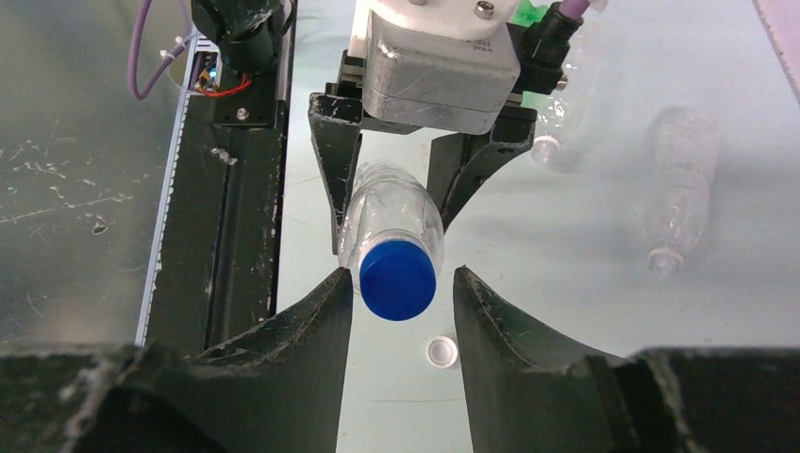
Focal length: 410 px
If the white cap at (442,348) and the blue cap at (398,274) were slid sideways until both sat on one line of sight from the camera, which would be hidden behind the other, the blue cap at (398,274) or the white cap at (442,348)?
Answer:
the white cap
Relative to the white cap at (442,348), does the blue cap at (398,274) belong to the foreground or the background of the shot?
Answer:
the foreground
